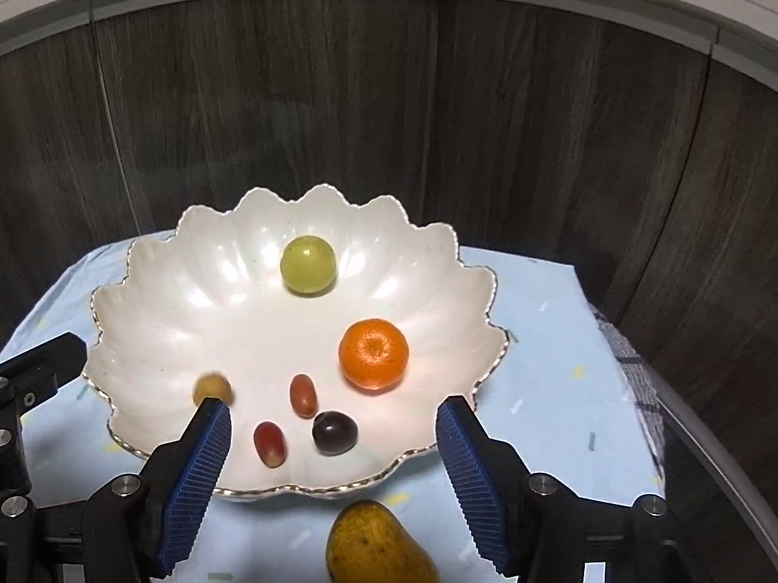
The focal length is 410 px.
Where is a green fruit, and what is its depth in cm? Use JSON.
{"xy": [310, 266], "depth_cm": 32.7}
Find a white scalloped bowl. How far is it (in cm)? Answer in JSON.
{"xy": [202, 298], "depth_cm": 33.7}
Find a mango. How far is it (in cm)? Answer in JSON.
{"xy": [380, 571], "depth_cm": 16.1}
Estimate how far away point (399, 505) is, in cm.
21.7
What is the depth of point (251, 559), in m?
0.192
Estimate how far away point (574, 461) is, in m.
0.222
